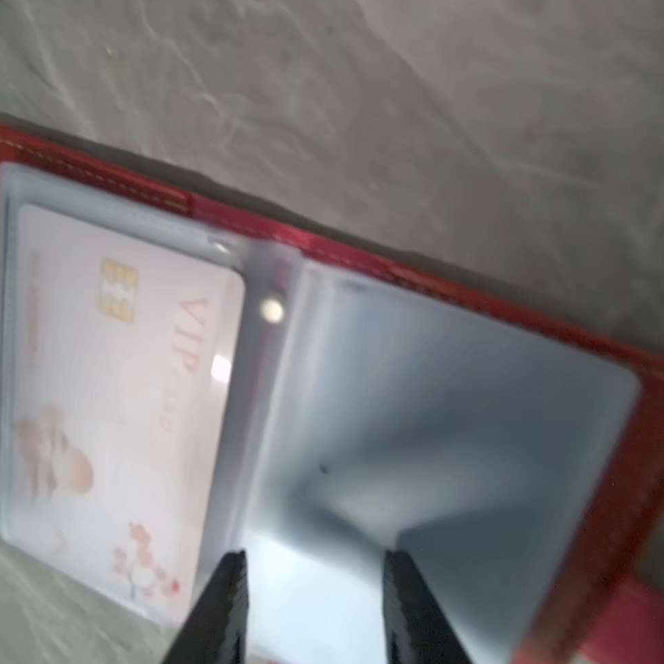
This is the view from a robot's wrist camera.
[request] Sorting detections by x descending, would the white credit card at (x=123, y=322) come before or after an object sitting exactly at the image centre?
A. before
B. after
[reply] B.
[request] To tow the white credit card at (x=123, y=322) toward the nearer side edge of the picture, do you pull it right?
A. no
B. yes
[reply] A.
